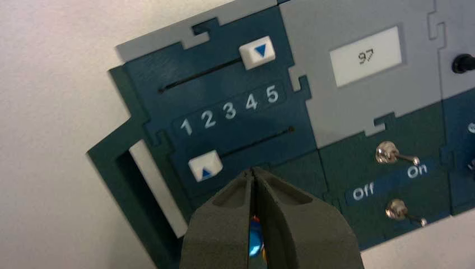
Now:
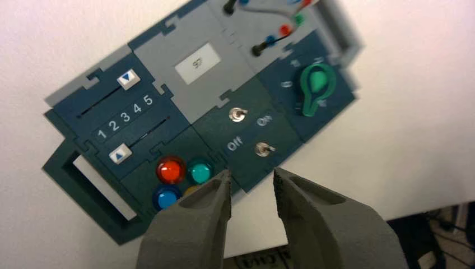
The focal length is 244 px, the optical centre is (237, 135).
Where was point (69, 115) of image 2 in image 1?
[147, 84]
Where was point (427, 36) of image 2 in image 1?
out of view
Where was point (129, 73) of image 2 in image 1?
[267, 44]
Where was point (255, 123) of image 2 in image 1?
[403, 171]
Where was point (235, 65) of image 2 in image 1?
[419, 77]
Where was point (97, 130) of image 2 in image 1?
[181, 119]
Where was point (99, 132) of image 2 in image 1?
[184, 123]
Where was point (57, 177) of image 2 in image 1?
[105, 172]
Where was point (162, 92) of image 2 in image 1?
[297, 87]
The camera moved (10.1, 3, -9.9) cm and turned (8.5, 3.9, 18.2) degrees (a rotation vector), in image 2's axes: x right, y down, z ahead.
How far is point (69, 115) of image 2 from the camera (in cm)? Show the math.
In image 1: (147, 84)
Lens distortion: small
Without the rotation = (147, 84) rotated by (-8.5, -3.9, -18.2) degrees = (123, 153)
Parallax in x = 123 − 69 = 54 px
Pixels from centre = 123 − 237 = -114 px
Depth = (focal length × move right − pixels from centre × move ahead) / parallax = (244 × 10.1 − (-114) × (-9.9)) / 54 = (2464.4 − 1128.6) / 54 = 1335.8 / 54 = 24.7 cm
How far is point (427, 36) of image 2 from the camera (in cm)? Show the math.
In image 1: out of view, so can't triangulate
Depth by eye ≈ 45.9 cm
